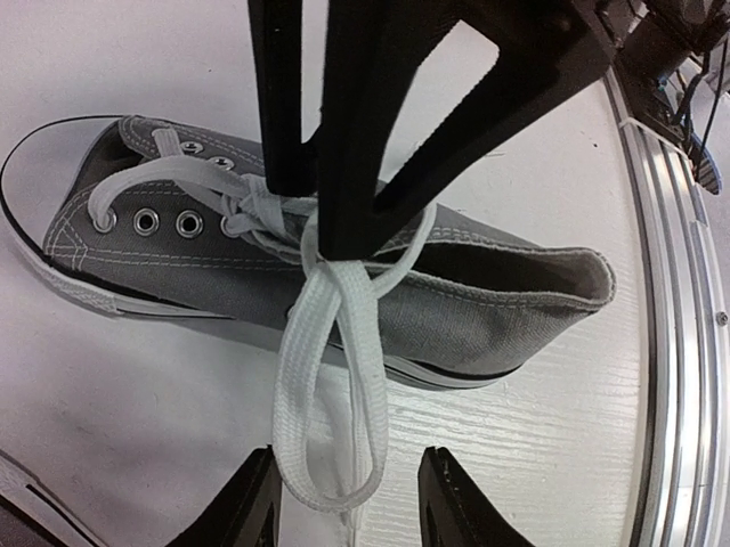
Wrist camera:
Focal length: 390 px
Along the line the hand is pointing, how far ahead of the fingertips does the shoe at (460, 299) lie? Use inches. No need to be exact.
2 in

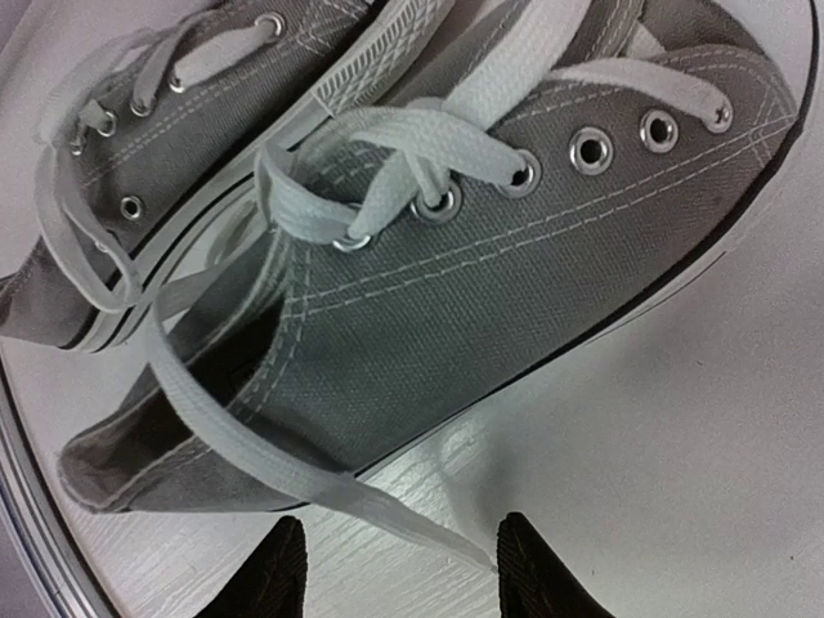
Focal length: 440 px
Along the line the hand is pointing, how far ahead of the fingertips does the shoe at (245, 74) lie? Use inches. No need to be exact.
3 in

